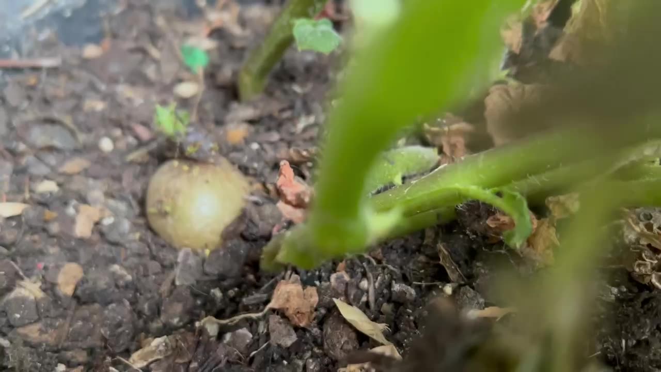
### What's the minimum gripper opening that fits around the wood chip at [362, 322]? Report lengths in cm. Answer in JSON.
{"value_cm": 0.6}

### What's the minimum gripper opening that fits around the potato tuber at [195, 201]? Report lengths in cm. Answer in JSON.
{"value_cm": 4.6}

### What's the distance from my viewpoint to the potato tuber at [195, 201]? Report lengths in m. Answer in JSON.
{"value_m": 0.411}

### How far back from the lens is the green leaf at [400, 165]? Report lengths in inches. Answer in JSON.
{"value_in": 15.3}

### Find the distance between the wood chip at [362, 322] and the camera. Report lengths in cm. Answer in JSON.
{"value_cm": 36.3}

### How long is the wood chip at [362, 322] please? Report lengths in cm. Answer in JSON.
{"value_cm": 2.8}

